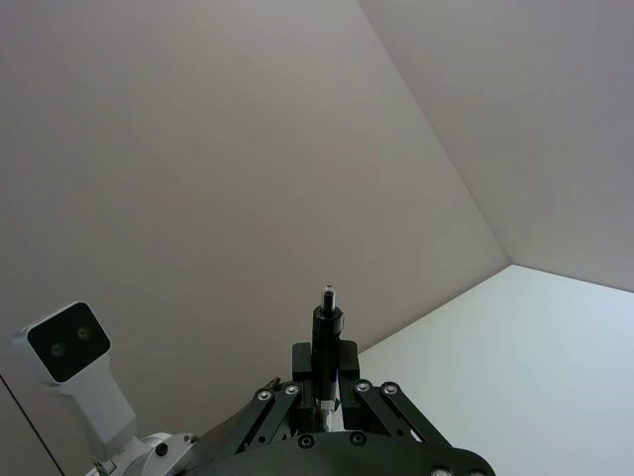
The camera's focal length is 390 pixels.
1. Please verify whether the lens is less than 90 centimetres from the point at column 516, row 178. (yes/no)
Yes.
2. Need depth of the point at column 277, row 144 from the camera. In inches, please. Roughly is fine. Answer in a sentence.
The z-distance from the camera to the point at column 277, row 144 is 29 inches.
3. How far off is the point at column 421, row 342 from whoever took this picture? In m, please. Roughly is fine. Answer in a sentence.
The point at column 421, row 342 lies at roughly 0.67 metres from the camera.
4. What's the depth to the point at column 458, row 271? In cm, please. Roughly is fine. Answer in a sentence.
Seen from the camera, the point at column 458, row 271 lies at a depth of 76 centimetres.
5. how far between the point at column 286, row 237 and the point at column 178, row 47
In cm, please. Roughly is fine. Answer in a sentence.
The segment joining the point at column 286, row 237 and the point at column 178, row 47 has a length of 41 centimetres.
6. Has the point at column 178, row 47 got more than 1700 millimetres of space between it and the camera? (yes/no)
No.
